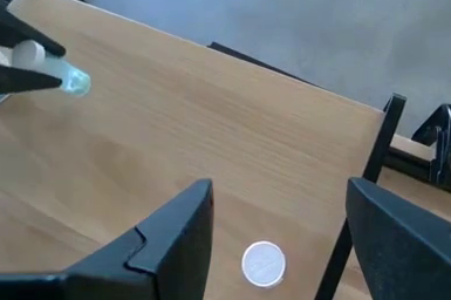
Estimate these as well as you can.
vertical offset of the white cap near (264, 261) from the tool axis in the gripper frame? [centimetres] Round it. 10 cm down
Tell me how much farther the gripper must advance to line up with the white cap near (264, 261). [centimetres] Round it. approximately 9 cm
